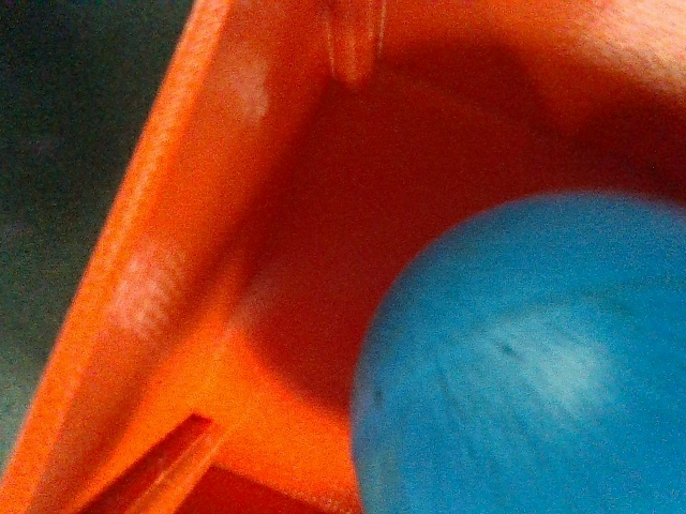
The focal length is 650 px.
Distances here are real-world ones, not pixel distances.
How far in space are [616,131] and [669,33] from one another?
40mm

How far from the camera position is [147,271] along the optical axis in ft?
0.23

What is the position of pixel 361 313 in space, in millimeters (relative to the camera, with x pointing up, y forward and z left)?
(-12, 139, -4)

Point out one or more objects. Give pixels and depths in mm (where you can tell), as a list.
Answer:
- blue ball (536, 364)
- red pot (245, 213): 109 mm

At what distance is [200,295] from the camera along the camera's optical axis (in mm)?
102

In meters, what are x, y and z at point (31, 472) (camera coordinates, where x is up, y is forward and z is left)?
(-0.021, 0.064, 0.030)

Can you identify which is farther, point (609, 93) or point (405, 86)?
point (405, 86)

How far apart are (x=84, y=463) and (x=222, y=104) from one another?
0.04m

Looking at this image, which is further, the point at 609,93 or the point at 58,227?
the point at 58,227

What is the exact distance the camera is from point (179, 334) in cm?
9.8

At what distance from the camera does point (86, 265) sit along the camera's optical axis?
14.2 centimetres

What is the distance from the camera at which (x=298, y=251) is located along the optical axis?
0.457 ft

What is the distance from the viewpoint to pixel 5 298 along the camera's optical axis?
0.14 meters

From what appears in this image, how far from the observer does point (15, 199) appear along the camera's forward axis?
0.465 ft

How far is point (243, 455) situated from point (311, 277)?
0.04 metres

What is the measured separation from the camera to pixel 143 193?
62mm

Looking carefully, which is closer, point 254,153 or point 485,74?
point 254,153

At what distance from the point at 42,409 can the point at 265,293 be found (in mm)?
78
